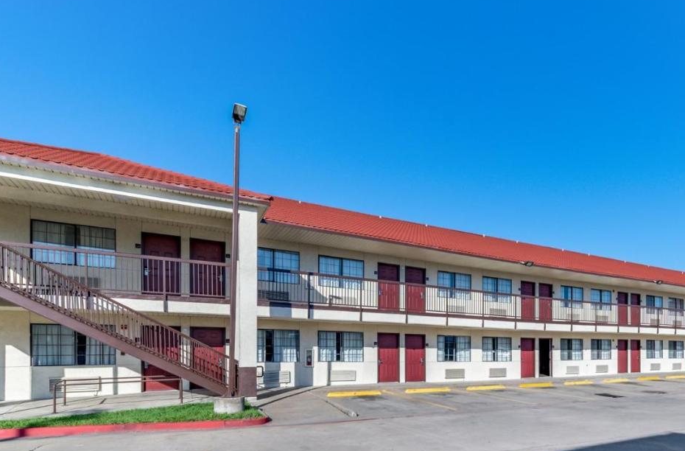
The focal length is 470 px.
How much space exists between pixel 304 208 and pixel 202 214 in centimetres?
772

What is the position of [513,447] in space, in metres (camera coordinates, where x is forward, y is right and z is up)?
(9.48, 3.32, -4.35)

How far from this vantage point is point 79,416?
1073cm

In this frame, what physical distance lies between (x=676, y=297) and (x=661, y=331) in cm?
632

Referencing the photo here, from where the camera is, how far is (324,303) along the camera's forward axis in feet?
59.1

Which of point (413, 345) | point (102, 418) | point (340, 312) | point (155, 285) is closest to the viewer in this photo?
point (102, 418)

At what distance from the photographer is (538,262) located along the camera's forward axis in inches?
1017

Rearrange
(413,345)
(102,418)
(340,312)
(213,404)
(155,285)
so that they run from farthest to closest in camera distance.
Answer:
1. (413,345)
2. (340,312)
3. (155,285)
4. (213,404)
5. (102,418)

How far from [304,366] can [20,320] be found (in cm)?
1012

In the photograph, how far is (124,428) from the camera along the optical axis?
999 cm

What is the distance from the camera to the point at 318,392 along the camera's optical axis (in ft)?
56.0

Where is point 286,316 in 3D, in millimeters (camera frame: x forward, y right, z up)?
(16087, -1955, -3158)

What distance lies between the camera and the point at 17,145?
14.0m

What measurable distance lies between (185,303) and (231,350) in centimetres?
243

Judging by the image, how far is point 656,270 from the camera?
125 feet

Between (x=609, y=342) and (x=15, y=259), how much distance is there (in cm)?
3187

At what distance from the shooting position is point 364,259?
20858 mm

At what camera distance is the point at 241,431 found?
10375mm

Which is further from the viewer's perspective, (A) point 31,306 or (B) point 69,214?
(B) point 69,214

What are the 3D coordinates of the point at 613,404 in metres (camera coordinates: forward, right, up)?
(16.74, 9.13, -6.07)

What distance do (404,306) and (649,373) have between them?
2157 centimetres

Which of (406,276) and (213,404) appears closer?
(213,404)

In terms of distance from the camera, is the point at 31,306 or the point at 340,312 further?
the point at 340,312
